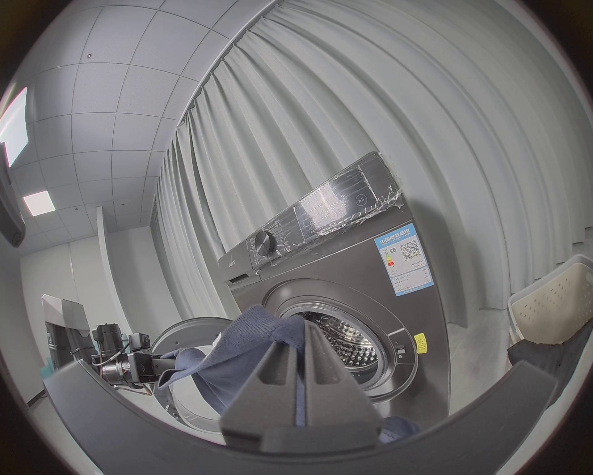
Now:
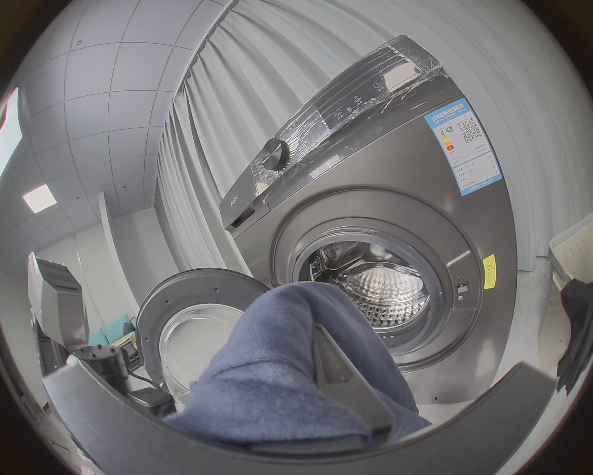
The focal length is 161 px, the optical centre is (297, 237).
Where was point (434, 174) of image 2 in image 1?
[376, 280]
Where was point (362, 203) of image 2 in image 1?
[327, 290]
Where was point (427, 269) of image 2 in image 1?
[373, 337]
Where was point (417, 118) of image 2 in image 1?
[368, 240]
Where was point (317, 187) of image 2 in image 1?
[295, 275]
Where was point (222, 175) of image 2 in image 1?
[221, 216]
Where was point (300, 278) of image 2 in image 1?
hidden
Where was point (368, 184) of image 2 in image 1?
[330, 280]
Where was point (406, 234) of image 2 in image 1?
[357, 313]
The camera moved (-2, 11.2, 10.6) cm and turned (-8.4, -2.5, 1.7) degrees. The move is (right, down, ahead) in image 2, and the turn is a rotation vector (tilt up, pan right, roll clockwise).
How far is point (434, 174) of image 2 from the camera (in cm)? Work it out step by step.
Match in image 1: (376, 280)
Lens distortion: too large to triangulate
Depth: about 15.5 cm
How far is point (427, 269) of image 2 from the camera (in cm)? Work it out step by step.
Match in image 1: (373, 337)
Lens distortion: too large to triangulate
Depth: about 19.9 cm
